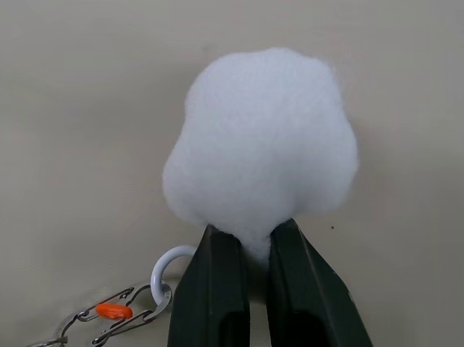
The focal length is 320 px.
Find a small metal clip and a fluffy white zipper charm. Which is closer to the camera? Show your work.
Small metal clip: at (114, 313), depth ~ 9.5 cm
Fluffy white zipper charm: at (260, 147), depth ~ 6.8 cm
Comparison: 6.8 < 9.5
Closer to the camera: fluffy white zipper charm
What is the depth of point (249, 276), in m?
0.075
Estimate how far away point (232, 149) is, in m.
0.069
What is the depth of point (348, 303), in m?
0.063
